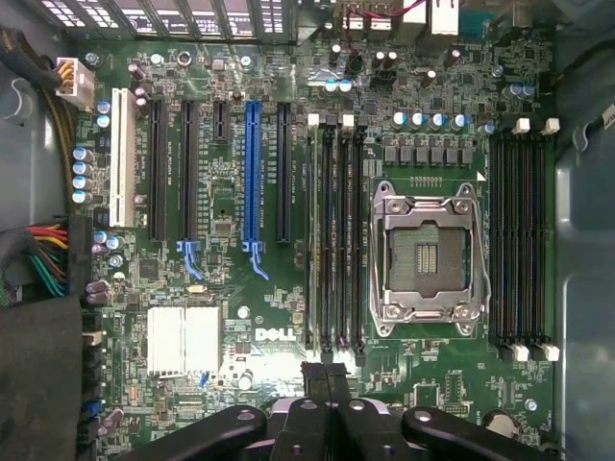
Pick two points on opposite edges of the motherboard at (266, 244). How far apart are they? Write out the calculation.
Physical size ≈ 30.5 cm
Edge pixels: (92, 250), (552, 236)
Size in the image = √((552 − 92)² + (250 − 236)²) = 460 px
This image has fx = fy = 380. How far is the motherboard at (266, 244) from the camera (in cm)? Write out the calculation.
Depth = focal length × physical size ÷ size in the image = 380 × 30.5 ÷ 460 = 25.2 cm
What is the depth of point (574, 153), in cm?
24.8
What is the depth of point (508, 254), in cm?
25.4
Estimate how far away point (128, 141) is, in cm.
23.7
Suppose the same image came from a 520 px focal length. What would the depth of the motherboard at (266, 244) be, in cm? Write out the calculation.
Depth = focal length × physical size ÷ size in the image = 520 × 30.5 ÷ 460 = 34.5 cm
